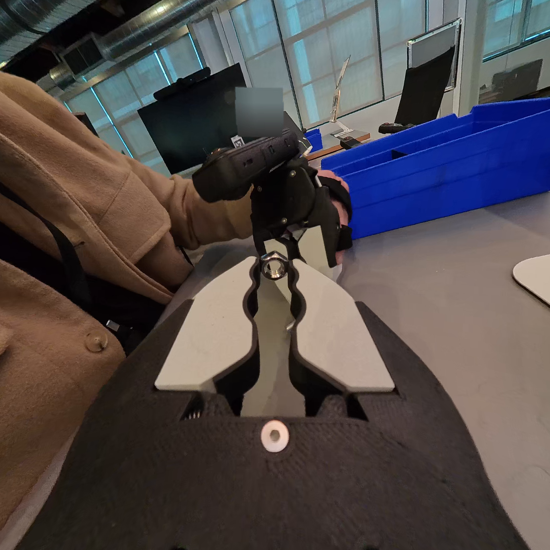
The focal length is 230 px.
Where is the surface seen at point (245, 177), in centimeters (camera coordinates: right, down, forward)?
(-2.0, -6.6, 15.5)

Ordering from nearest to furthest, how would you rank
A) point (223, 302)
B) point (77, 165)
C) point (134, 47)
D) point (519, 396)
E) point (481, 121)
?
point (223, 302)
point (519, 396)
point (77, 165)
point (481, 121)
point (134, 47)

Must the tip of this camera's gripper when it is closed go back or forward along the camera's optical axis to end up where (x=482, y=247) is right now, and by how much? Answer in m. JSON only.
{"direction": "forward", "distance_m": 0.113}

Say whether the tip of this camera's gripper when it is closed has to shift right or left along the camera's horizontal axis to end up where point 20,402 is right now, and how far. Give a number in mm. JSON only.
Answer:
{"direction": "left", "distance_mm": 205}

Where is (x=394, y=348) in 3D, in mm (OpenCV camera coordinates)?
(39, 24, 75)

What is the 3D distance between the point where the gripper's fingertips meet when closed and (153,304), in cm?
29.5

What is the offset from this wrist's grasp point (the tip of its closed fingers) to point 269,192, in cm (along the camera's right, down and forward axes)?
(-0.6, -7.3, 8.1)

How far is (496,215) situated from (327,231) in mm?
258

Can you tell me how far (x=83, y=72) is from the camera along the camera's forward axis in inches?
141.17

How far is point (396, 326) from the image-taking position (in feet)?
0.69

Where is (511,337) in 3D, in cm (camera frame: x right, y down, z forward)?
(17.4, 4.6, 17.0)

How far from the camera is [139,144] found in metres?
4.71

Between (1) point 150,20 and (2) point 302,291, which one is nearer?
(2) point 302,291

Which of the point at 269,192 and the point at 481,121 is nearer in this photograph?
the point at 269,192

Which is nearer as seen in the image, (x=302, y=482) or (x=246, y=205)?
(x=302, y=482)

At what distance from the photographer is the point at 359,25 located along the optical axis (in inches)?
146.72

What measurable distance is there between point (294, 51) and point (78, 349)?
537.4cm

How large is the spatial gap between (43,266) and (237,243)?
33.2 cm

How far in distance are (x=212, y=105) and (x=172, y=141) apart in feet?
2.83

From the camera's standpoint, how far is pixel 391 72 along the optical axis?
4.02m

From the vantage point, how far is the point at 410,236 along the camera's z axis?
0.32m

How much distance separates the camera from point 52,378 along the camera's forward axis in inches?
8.13

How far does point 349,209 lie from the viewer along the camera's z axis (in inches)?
10.28

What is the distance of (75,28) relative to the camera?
3.32m

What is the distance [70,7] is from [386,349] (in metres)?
4.46

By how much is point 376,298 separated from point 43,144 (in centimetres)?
39.8

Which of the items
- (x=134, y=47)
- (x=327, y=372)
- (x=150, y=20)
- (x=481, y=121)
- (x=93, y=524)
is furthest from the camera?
(x=134, y=47)
